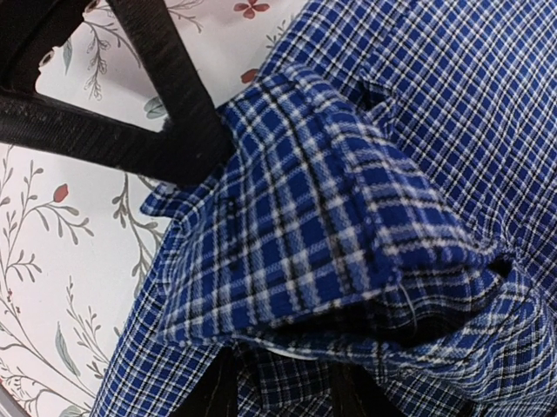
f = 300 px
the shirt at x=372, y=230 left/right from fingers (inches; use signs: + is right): 0.4
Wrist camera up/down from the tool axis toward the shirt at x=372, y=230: up
